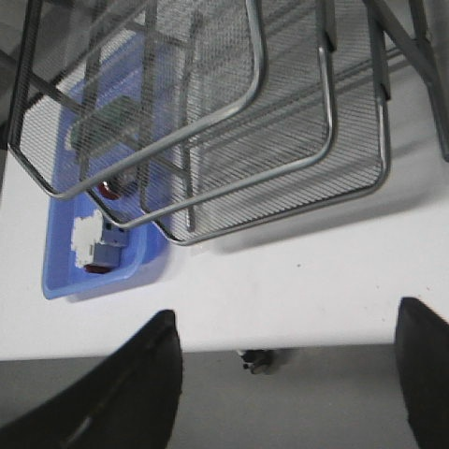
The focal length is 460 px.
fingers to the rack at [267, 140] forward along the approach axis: 11.6 inches
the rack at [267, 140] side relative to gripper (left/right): left
